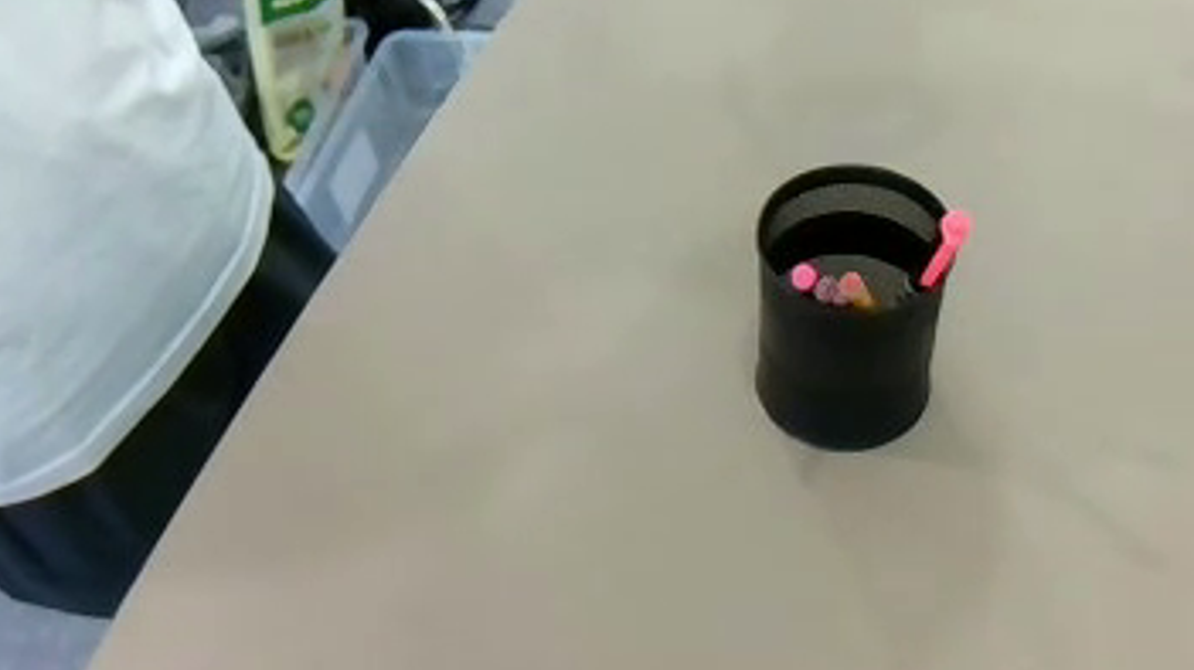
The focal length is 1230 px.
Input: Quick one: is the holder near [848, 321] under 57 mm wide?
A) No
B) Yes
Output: A
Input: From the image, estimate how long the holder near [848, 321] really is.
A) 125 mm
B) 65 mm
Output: A
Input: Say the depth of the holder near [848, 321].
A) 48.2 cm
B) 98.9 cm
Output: A
